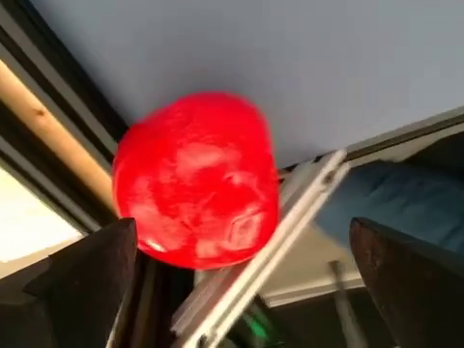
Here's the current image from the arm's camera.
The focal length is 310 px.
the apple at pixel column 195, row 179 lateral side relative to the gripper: left
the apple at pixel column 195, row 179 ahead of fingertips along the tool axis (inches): 0.7
